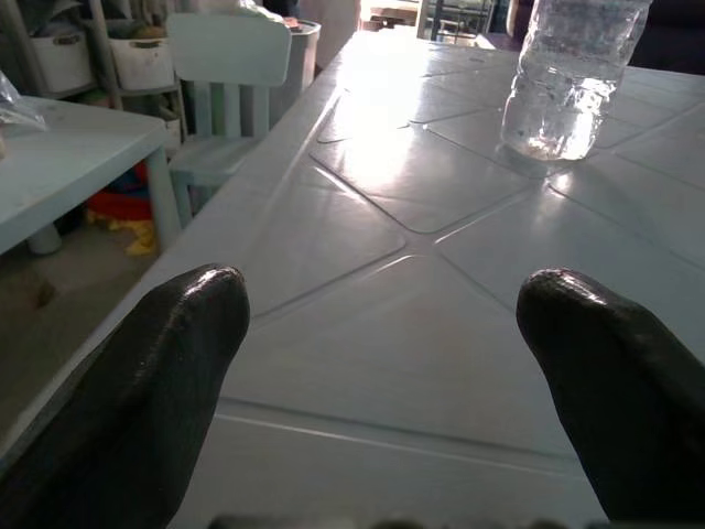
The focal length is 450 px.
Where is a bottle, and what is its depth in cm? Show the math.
Pixel: (581, 41)
Edges: (520, 58), (617, 86)
Apparent size = √((617 − 520)² + (86 − 58)²) = 101 px
Physical size ≈ 6.4 cm
Depth = focal length × physical size ÷ apparent size = 450 × 6.4 ÷ 101 = 28.5 cm
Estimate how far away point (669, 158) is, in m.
0.34
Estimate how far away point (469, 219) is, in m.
0.22
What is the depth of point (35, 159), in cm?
80.3
